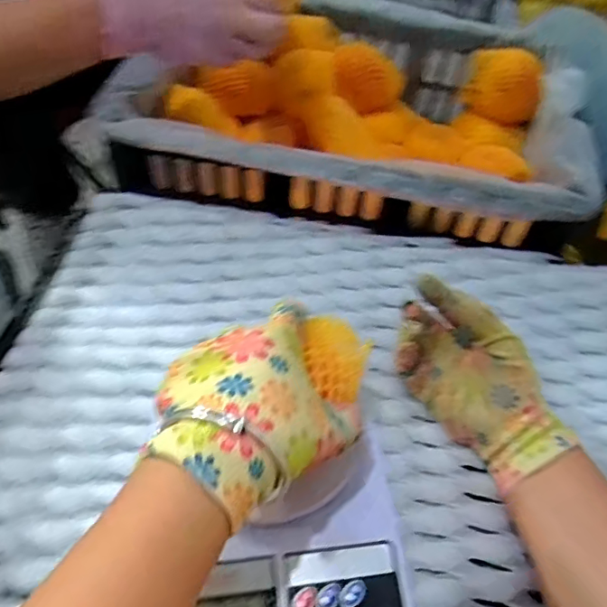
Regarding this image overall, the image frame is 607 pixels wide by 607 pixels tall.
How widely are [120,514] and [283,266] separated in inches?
12.39

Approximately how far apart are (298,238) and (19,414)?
0.283m

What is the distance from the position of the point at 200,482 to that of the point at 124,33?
1.409 feet

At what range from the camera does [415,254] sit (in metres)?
0.526

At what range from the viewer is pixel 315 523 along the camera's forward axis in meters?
0.344

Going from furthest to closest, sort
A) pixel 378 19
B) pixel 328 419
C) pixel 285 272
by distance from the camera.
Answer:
pixel 378 19, pixel 285 272, pixel 328 419

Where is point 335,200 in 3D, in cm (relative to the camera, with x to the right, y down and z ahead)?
(3.5, -11.3, 59.4)

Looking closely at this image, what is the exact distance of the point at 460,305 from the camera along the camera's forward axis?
40.6cm

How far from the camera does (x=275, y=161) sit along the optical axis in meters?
0.553

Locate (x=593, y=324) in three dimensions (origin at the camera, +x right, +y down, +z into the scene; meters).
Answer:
(0.264, 0.019, 0.493)

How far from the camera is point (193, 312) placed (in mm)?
473

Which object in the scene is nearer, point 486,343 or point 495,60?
point 486,343

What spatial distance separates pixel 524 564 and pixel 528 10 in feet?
4.415

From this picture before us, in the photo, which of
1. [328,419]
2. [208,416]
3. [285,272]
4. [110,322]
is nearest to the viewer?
[208,416]

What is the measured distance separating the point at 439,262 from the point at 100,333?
0.309 metres

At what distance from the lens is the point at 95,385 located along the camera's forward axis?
0.412m

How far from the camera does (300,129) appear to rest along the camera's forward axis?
29.94 inches

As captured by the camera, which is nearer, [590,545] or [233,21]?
[590,545]

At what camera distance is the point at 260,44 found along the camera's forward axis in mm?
532

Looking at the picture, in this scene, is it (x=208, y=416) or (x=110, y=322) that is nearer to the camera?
(x=208, y=416)

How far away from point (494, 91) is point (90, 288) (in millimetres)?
738

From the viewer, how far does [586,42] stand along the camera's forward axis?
3.474ft

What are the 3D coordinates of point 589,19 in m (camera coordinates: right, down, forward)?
(0.545, -0.542, 1.035)
